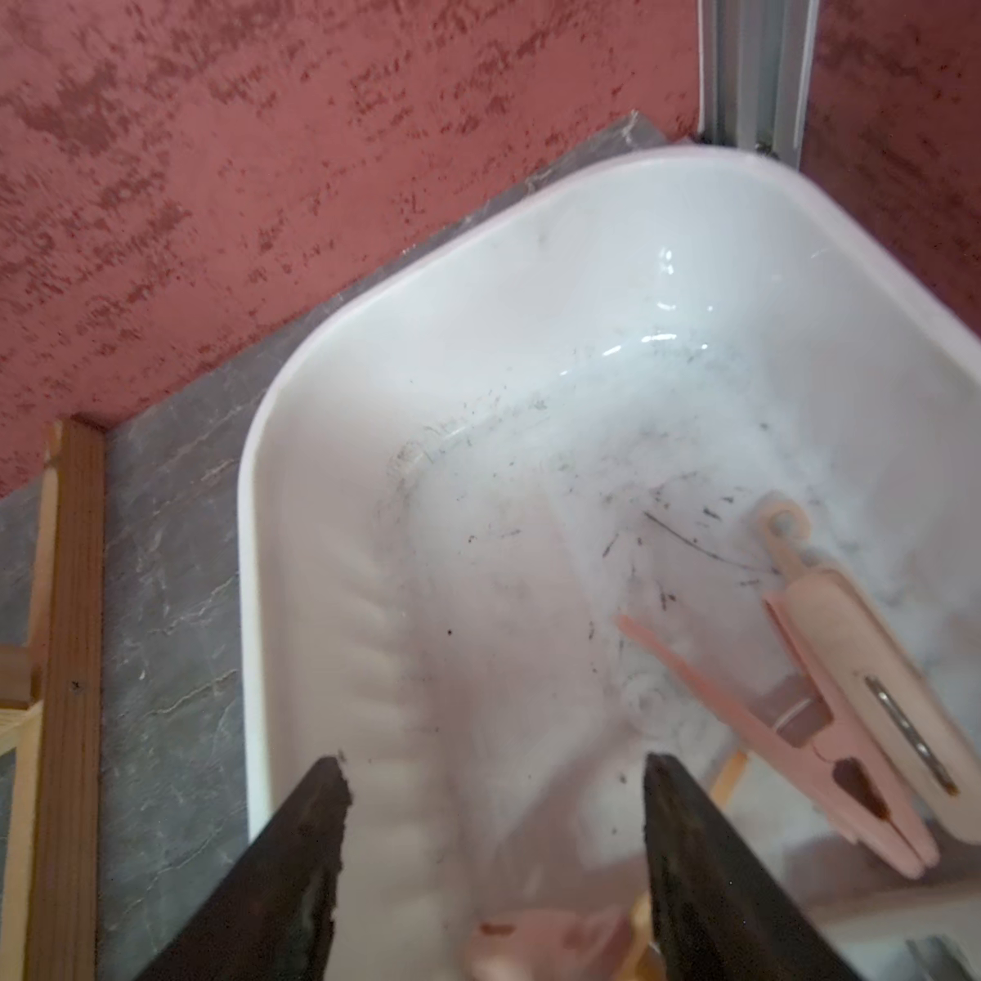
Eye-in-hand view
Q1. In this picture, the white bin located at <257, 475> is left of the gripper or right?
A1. It's left for the white bin located at <257, 475>.

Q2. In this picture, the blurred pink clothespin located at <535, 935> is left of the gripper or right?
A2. It's right for the blurred pink clothespin located at <535, 935>.

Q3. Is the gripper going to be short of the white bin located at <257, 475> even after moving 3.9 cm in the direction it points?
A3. yes

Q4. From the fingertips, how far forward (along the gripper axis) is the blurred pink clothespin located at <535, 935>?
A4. Approx. 11 mm.

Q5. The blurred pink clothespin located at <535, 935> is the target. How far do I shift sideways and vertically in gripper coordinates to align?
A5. Aligning the claw with the blurred pink clothespin located at <535, 935> in the gripper's frame takes 11 mm to the right and 64 mm down.

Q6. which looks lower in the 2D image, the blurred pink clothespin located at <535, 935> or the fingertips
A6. The blurred pink clothespin located at <535, 935> is lower in the 2D image.

